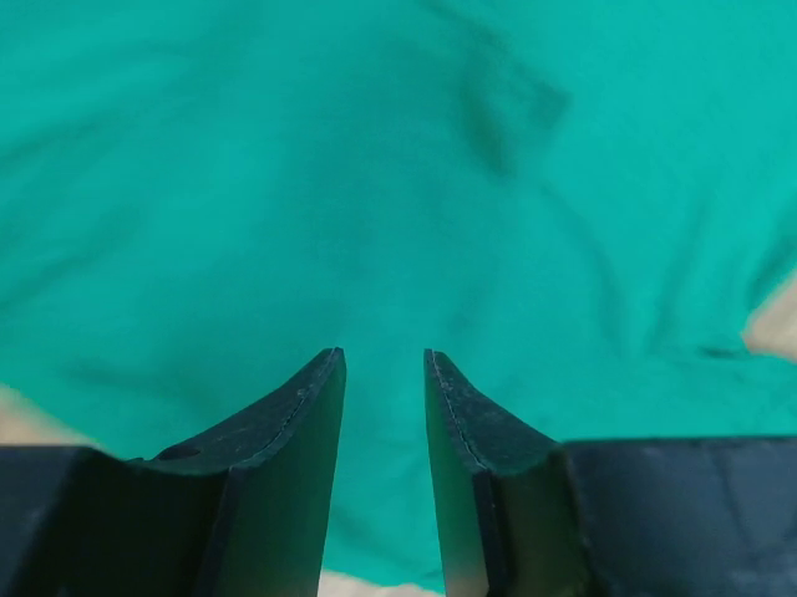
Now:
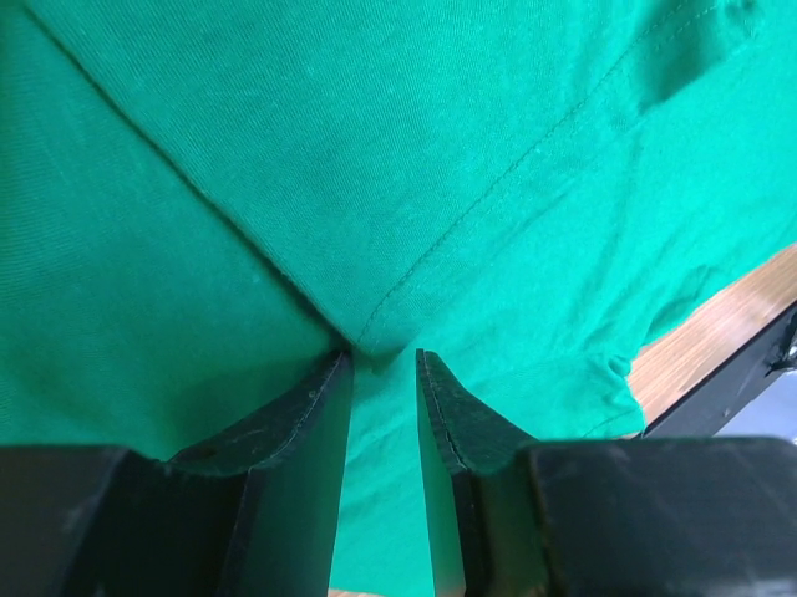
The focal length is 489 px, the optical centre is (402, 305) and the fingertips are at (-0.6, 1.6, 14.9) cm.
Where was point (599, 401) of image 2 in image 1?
[731, 381]
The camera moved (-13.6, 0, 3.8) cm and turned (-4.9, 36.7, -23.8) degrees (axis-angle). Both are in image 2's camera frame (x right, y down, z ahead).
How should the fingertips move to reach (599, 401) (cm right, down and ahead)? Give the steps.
Match in image 1: (731, 381)
Lens distortion: small
Without the rotation = (731, 381) rotated by (4.9, -36.7, 23.8) degrees = (345, 376)
Disparity in x = 345 - 599 = -254 px
Pixels from centre = 345 - 402 = -57 px
Depth = (focal length * move right - pixels from centre * move ahead) / disparity = (489 * (-13.6) - (-57) * 3.8) / (-254) = (-6650.4 - (-216.6)) / (-254) = -6433.8 / (-254) = 25.3 cm
Right of the camera = (x - centre x) * depth / focal length = (599 - 402) * 25.3 / 489 = 10.2 cm
Down from the camera = (y - centre y) * depth / focal length = (401 - 305) * 25.3 / 489 = 5.0 cm
From the fingertips = (right, down, depth) - fingertips = (10.2, 5.0, 25.3) - (-0.6, 1.6, 14.9) = (10.8, 3.4, 10.4) cm
Between the fingers? no
